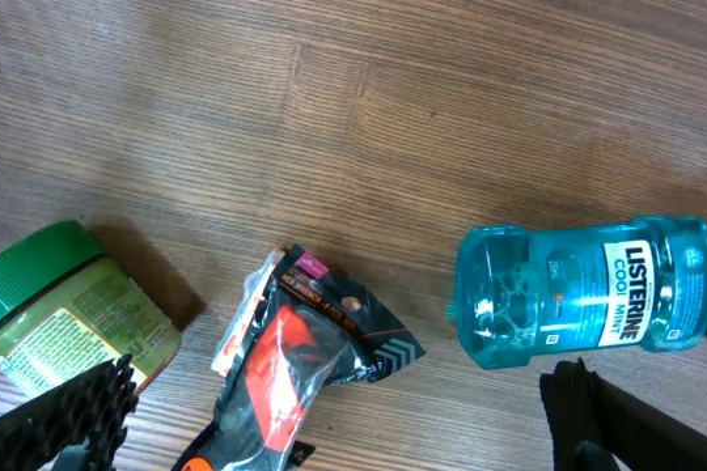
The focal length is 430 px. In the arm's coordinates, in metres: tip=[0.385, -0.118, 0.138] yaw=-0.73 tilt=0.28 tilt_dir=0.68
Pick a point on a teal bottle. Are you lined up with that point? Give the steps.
Teal bottle: at (622, 285)
Going straight down, the gripper lands at: (324, 270)
Error right in the picture ≈ 0.130 m
Error up in the picture ≈ -0.003 m
Picture right, in the arm's axes = (cos(yaw), sin(yaw)) = (cos(-0.73), sin(-0.73)) = (0.745, -0.667)
Picture up, in the arm's axes = (-sin(yaw), cos(yaw)) = (0.667, 0.745)
Move = error right · picture right + error up · picture up = 0.130 · (0.745, -0.667) + (-0.003) · (0.667, 0.745) = (0.095, -0.089) m
Goal = tip + move = (0.385, -0.118) + (0.095, -0.089) = (0.480, -0.207) m
Distance to move = √(0.095² + (-0.089)²) = 0.130 m
Lined up (within 0.02 m)? 0.130 ≥ 0.02, so no
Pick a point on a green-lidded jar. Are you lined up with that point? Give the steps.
Green-lidded jar: at (55, 313)
Going straight down, the gripper lands at: (324, 270)
Error right in the picture ≈ -0.114 m
Error up in the picture ≈ -0.015 m
Picture right, in the arm's axes = (cos(yaw), sin(yaw)) = (cos(-0.73), sin(-0.73)) = (0.745, -0.667)
Picture up, in the arm's axes = (-sin(yaw), cos(yaw)) = (0.667, 0.745)
Move = error right · picture right + error up · picture up = -0.114 · (0.745, -0.667) + (-0.015) · (0.667, 0.745) = (-0.095, 0.065) m
Goal = tip + move = (0.385, -0.118) + (-0.095, 0.065) = (0.290, -0.053) m
Distance to move = √((-0.095)² + 0.065²) = 0.115 m
Lined up (within 0.02 m)? 0.115 ≥ 0.02, so no
